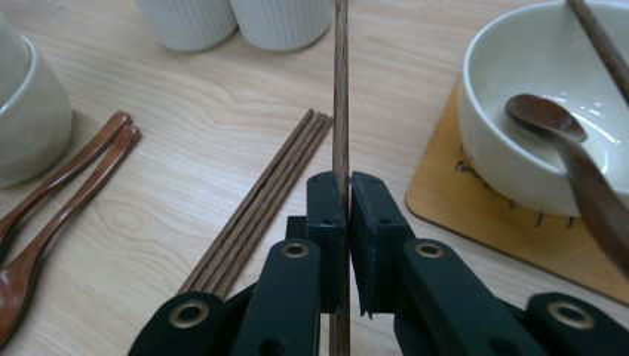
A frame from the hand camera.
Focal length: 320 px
Q1. What's the distance to the wooden coaster at 453,200 from the camera position? [cm]
A1. 19.4 centimetres.

Q2. What's the length of the vector from the wooden coaster at 453,200 to the spot at pixel 500,42? [cm]
A2. 9.5 centimetres.

Q3. what is distance of the spot at pixel 500,42 to the camera
[cm]
A3. 18.1 centimetres.

